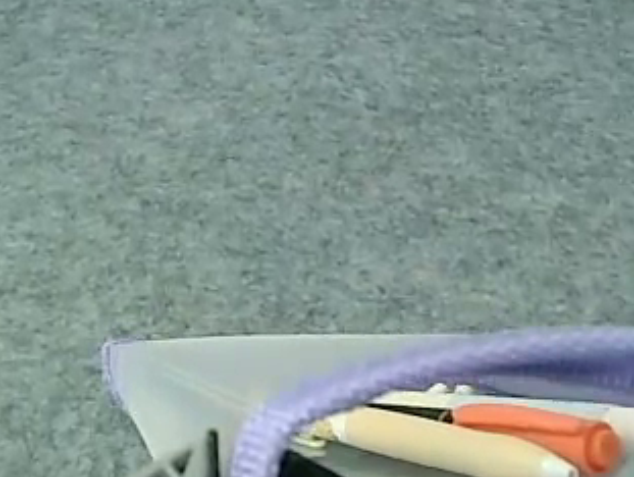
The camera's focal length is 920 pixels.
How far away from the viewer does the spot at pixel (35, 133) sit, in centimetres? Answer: Approximately 40 cm.
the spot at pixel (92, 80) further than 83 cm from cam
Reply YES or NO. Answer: NO.
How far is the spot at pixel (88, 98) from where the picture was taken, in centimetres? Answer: Approximately 42 cm.
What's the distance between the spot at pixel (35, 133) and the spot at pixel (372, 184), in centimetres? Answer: Approximately 15 cm.
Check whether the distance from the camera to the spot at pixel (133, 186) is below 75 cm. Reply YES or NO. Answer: YES.
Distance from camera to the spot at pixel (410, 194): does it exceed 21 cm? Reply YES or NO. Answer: YES.
